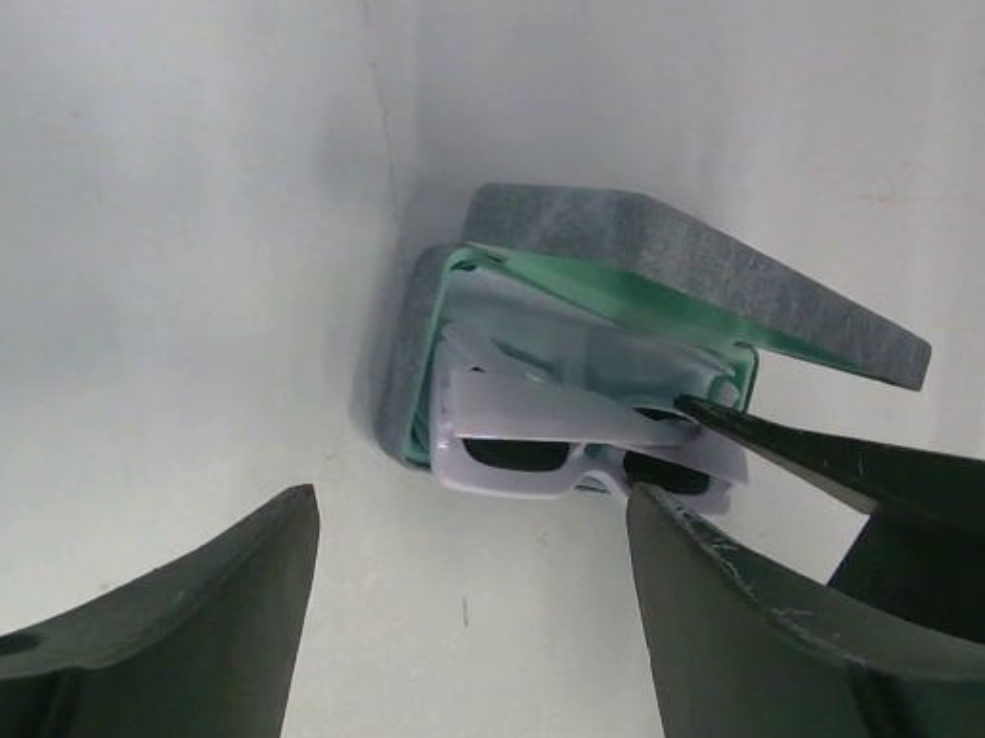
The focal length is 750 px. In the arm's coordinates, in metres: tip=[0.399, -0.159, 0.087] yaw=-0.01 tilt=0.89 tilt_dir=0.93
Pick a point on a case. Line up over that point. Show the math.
Case: at (702, 268)
Spot straight below the gripper: (309, 417)
Gap right in the picture ≈ 0.064 m
Gap up in the picture ≈ 0.042 m
Picture right, in the arm's axes = (cos(yaw), sin(yaw)) = (cos(-0.01), sin(-0.01)) = (1.000, -0.010)
Picture up, in the arm's axes = (-sin(yaw), cos(yaw)) = (0.010, 1.000)
Move = gap right × picture right + gap up × picture up = 0.064 × (1.000, -0.010) + 0.042 × (0.010, 1.000) = (0.064, 0.041) m
Goal = tip + move = (0.399, -0.159) + (0.064, 0.041) = (0.463, -0.118) m
Distance to move = √(0.064² + 0.041²) = 0.076 m
Lined up before the move (within 0.02 m)? 0.076 ≥ 0.02, so no
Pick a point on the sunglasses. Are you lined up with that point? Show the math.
Sunglasses: at (521, 454)
Spot straight below the gripper: (309, 417)
Gap right in the picture ≈ 0.060 m
Gap up in the picture ≈ -0.016 m
Picture right, in the arm's axes = (cos(yaw), sin(yaw)) = (cos(-0.01), sin(-0.01)) = (1.000, -0.010)
Picture up, in the arm's axes = (-sin(yaw), cos(yaw)) = (0.010, 1.000)
Move = gap right × picture right + gap up × picture up = 0.060 × (1.000, -0.010) + (-0.016) × (0.010, 1.000) = (0.060, -0.017) m
Goal = tip + move = (0.399, -0.159) + (0.060, -0.017) = (0.459, -0.176) m
Distance to move = √(0.060² + (-0.017)²) = 0.062 m
Lined up (within 0.02 m)? 0.062 ≥ 0.02, so no
